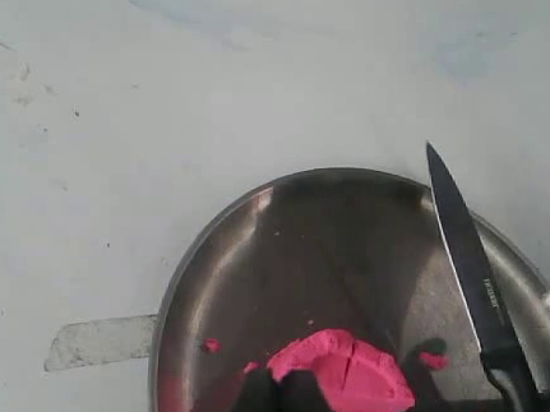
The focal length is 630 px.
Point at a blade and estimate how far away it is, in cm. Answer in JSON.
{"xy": [490, 318], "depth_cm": 29.3}
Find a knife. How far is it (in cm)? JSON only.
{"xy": [507, 369], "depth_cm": 28.2}
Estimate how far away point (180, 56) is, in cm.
38.3
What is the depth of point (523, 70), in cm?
51.0
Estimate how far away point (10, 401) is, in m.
0.261
